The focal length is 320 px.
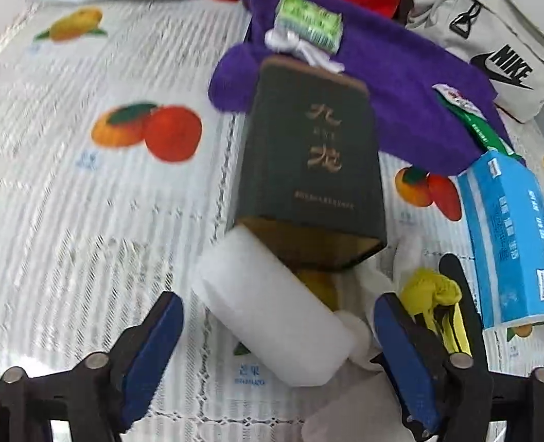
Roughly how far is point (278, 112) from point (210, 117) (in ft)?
0.274

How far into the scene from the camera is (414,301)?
14.5cm

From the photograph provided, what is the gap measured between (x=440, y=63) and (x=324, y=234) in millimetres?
374

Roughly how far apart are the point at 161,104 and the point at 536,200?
0.342 m

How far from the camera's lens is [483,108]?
1.110 ft

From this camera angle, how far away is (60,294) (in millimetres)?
151

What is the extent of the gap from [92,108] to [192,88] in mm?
84

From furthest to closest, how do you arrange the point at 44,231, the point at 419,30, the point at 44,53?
the point at 419,30
the point at 44,53
the point at 44,231

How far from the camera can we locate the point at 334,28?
0.930 feet

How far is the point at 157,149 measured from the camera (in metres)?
0.207

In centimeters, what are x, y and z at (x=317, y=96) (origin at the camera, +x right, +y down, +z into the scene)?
(2.7, -7.5, 17.9)

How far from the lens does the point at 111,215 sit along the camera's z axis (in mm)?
179

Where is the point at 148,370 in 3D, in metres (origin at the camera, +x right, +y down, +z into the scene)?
(-0.036, 0.043, 0.080)

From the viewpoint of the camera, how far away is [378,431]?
6.37 inches

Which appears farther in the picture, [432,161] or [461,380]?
[432,161]

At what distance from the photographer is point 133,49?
0.241 m

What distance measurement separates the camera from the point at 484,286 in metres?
0.227

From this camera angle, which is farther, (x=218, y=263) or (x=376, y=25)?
(x=376, y=25)

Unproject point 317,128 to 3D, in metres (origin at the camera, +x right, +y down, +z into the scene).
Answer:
(0.025, -0.050, 0.167)

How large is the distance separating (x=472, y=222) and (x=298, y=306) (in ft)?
0.709

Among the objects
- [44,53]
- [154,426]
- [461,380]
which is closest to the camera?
[461,380]

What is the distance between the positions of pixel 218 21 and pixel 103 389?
0.341 meters

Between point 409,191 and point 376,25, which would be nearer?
point 409,191
